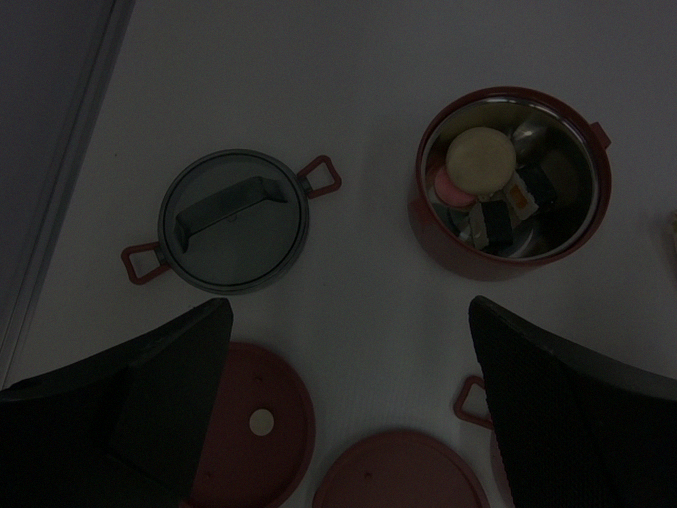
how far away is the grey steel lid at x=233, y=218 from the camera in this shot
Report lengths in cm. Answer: 38.9
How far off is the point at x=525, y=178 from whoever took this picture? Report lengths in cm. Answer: 35.7
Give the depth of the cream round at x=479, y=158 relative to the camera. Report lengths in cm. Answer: 35.6
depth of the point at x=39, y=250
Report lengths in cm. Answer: 41.1
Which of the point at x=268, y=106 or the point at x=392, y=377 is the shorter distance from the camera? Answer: point at x=392, y=377
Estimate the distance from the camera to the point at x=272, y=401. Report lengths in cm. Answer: 35.5
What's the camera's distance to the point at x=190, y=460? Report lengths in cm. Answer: 11.4
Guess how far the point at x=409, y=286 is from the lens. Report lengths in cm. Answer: 38.2
